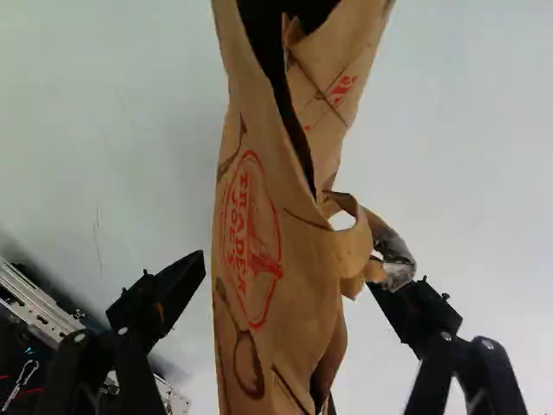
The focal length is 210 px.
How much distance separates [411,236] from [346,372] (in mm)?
401

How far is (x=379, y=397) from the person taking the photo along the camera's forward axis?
586 mm

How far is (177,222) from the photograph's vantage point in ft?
1.303

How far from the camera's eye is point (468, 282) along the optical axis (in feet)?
1.581

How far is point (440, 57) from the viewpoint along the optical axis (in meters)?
0.336

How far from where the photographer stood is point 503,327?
1.762ft

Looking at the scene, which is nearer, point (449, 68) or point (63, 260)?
point (449, 68)

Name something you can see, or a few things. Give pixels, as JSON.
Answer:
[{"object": "bag", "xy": [285, 225]}]

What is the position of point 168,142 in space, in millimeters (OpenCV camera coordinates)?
(-199, -129, 352)

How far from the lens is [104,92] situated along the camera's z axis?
0.322 meters

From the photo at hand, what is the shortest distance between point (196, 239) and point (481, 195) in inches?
23.15

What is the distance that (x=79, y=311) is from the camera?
0.432 m

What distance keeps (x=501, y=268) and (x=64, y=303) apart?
0.999m

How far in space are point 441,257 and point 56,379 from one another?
0.583 meters

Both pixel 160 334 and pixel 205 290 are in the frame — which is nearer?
pixel 160 334

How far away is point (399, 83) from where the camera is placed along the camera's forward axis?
0.345 meters

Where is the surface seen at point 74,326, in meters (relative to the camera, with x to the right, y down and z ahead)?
(-0.411, 0.213, 0.391)

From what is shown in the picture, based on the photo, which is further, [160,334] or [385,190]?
[385,190]
